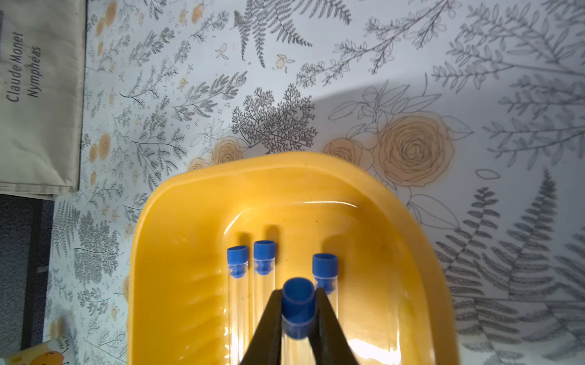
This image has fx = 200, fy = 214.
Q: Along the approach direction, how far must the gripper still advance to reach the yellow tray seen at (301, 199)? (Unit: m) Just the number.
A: 0.058
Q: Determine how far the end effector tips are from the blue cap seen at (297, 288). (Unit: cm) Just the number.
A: 1.1
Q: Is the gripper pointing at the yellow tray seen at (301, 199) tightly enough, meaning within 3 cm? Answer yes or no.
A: Yes.
